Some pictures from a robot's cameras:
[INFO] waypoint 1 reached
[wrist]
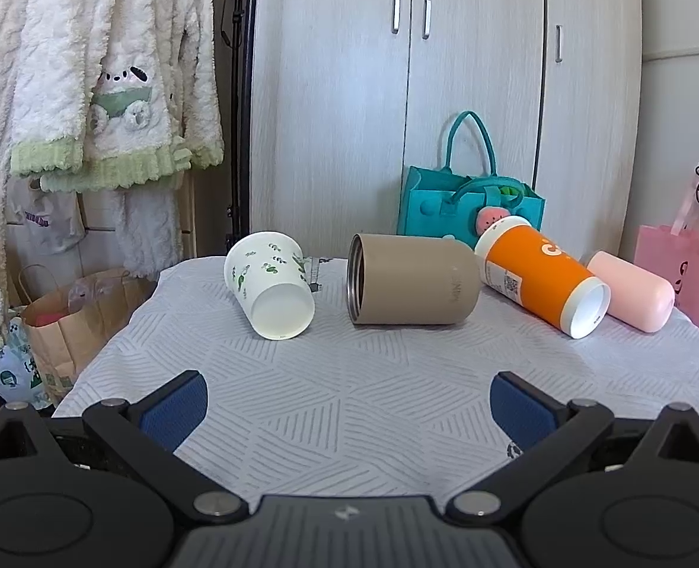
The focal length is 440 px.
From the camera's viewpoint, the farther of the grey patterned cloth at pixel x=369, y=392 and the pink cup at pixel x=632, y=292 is the pink cup.
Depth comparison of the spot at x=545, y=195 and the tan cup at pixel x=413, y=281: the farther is the spot at x=545, y=195.
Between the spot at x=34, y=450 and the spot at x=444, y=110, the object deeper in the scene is the spot at x=444, y=110.
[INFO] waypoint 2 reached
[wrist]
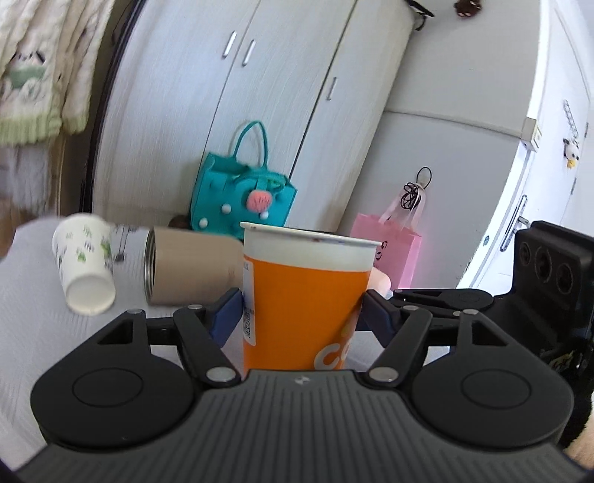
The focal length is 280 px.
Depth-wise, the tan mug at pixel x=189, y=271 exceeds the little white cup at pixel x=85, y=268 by 5.9 centimeters.
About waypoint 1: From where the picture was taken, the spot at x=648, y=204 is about 102.6 centimeters away.
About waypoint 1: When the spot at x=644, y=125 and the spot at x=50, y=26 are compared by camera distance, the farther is the spot at x=644, y=125.
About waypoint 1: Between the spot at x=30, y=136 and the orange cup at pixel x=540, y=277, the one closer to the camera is the orange cup at pixel x=540, y=277.
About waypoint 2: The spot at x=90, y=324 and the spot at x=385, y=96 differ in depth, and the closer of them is the spot at x=90, y=324.
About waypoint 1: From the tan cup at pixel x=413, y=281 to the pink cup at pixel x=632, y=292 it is 24.8 centimeters.
